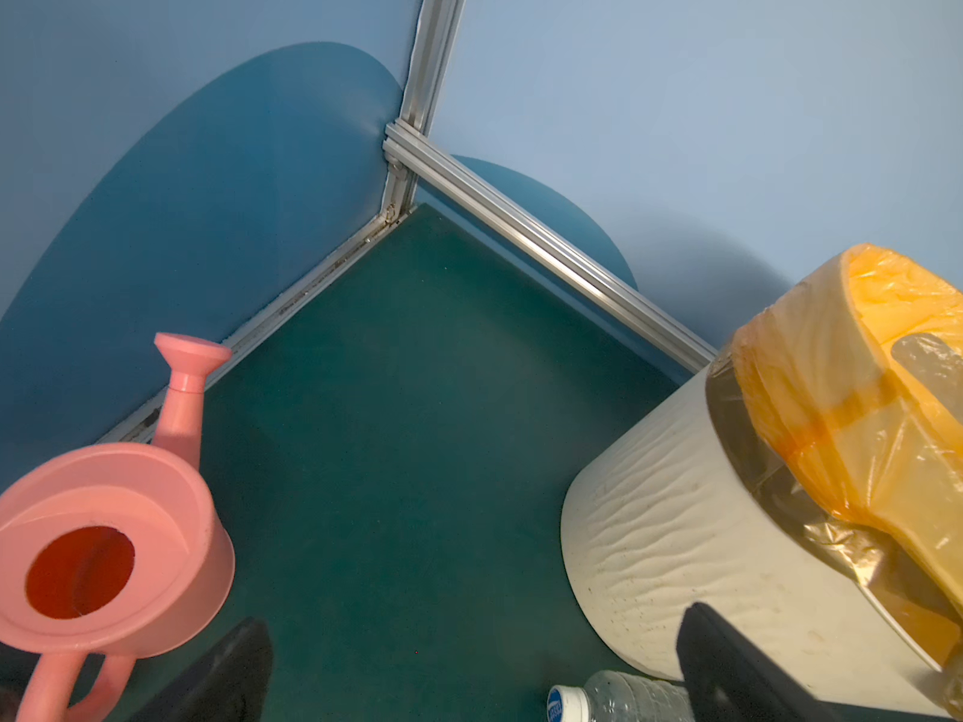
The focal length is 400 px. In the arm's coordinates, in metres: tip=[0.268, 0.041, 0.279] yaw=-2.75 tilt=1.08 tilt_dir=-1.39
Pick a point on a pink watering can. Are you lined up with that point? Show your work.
Pink watering can: at (141, 573)
Going straight down, the gripper lands at: (330, 664)
Error right in the image ≈ -0.107 m
Error up in the image ≈ 0.032 m
Image right, in the arm's axes = (cos(yaw), sin(yaw)) = (cos(-2.75), sin(-2.75)) = (-0.924, -0.382)
Image up, in the arm's axes = (-sin(yaw), cos(yaw)) = (0.382, -0.924)
Move = error right × image right + error up × image up = -0.107 × (-0.924, -0.382) + 0.032 × (0.382, -0.924) = (0.111, 0.011) m
Goal = tip + move = (0.268, 0.041) + (0.111, 0.011) = (0.379, 0.052) m
Length of the move = √(0.111² + 0.011²) = 0.112 m
Lined up (within 0.02 m)? 0.112 ≥ 0.02, so no
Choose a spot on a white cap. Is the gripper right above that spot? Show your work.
White cap: at (566, 698)
Going straight down, the gripper lands at: (330, 664)
Error right in the image ≈ 0.176 m
Error up in the image ≈ -0.023 m
Image right, in the arm's axes = (cos(yaw), sin(yaw)) = (cos(-2.75), sin(-2.75)) = (-0.924, -0.382)
Image up, in the arm's axes = (-sin(yaw), cos(yaw)) = (0.382, -0.924)
Move = error right × image right + error up × image up = 0.176 × (-0.924, -0.382) + (-0.023) × (0.382, -0.924) = (-0.171, -0.046) m
Goal = tip + move = (0.268, 0.041) + (-0.171, -0.046) = (0.097, -0.005) m
Length of the move = √((-0.171)² + (-0.046)²) = 0.177 m
Lined up (within 0.02 m)? 0.177 ≥ 0.02, so no
